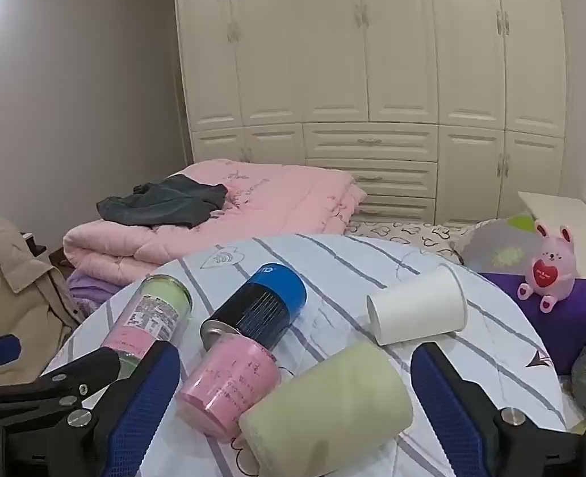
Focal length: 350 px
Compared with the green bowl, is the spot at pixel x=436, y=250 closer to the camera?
There isn't a green bowl in this view.

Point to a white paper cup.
x=417, y=312

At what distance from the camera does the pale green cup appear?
about 0.190 m

